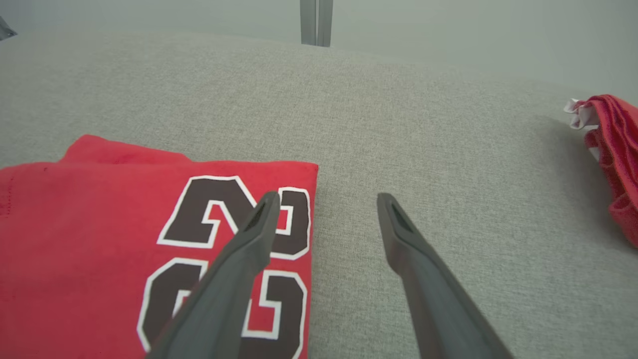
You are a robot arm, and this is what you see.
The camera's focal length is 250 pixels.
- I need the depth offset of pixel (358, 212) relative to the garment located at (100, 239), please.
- From the camera, pixel (358, 212) is more distant than the garment located at (100, 239) by 0.055 metres.
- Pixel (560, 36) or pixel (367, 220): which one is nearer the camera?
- Between pixel (560, 36) and pixel (367, 220), the one more in the foreground is pixel (367, 220).
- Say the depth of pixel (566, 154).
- The camera's distance to pixel (566, 154) comes out to 0.227 metres.
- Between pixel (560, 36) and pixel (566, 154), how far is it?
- Going straight from pixel (566, 154) to pixel (560, 36) covers 0.514 metres.
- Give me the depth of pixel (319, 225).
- Relative to the camera, pixel (319, 225) sits at a depth of 0.173 metres.
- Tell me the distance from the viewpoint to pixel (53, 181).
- Pixel (53, 181) is at a depth of 0.149 metres.
